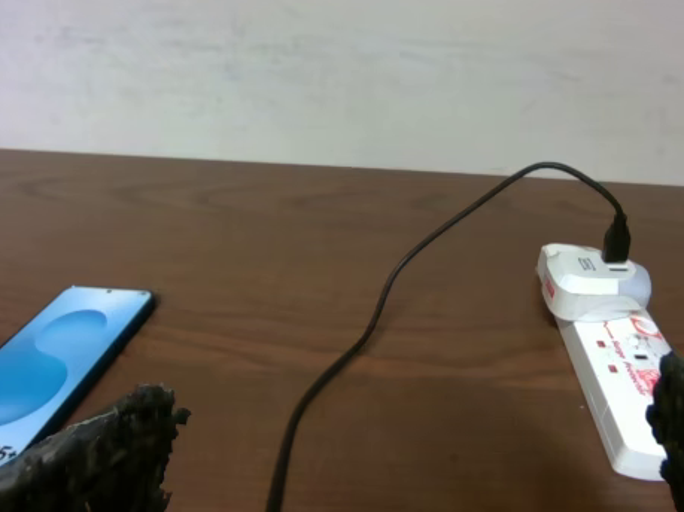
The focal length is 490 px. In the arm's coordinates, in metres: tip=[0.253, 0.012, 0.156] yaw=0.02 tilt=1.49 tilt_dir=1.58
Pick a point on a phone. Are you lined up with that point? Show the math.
Phone: pixel (17, 398)
Going straight down, the gripper lands: below the image
Error right in the image: about -0.214 m
Error up in the image: about 0.133 m
Image right, in the arm's axes = (cos(yaw), sin(yaw)) = (cos(0.02), sin(0.02)) = (1.000, 0.020)
Image up, in the arm's axes = (-sin(yaw), cos(yaw)) = (-0.020, 1.000)
Move = error right * image right + error up * image up = -0.214 * (1.000, 0.020) + 0.133 * (-0.020, 1.000) = (-0.217, 0.129) m
New position = tip + move = (0.253, 0.012) + (-0.217, 0.129) = (0.036, 0.141) m
Length of the move = sqrt((-0.217)^2 + 0.129^2) = 0.252 m
Lined up (within 0.02 m)? 0.252 >= 0.02, so no
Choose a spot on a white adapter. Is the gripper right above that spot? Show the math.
White adapter: pixel (596, 293)
Going straight down, the gripper lands: below the image
Error right in the image: about 0.138 m
Error up in the image: about 0.197 m
Image right, in the arm's axes = (cos(yaw), sin(yaw)) = (cos(0.02), sin(0.02)) = (1.000, 0.020)
Image up, in the arm's axes = (-sin(yaw), cos(yaw)) = (-0.020, 1.000)
Move = error right * image right + error up * image up = 0.138 * (1.000, 0.020) + 0.197 * (-0.020, 1.000) = (0.134, 0.200) m
New position = tip + move = (0.253, 0.012) + (0.134, 0.200) = (0.387, 0.212) m
Length of the move = sqrt(0.134^2 + 0.200^2) = 0.241 m
Lined up (within 0.02 m)? 0.241 >= 0.02, so no
